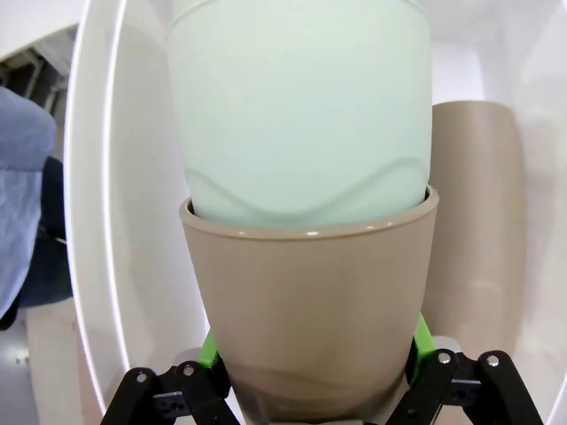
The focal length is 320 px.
- Depth to the spot at pixel column 324, row 408, please. Give it in cm. Digits only.
= 9
- Does the spot at pixel column 165, row 383 lie farther from the camera than the spot at pixel column 73, row 406? (yes/no)
= No.
- Let me know the depth of the spot at pixel column 33, row 356. Give it in cm. Digits only.
= 105
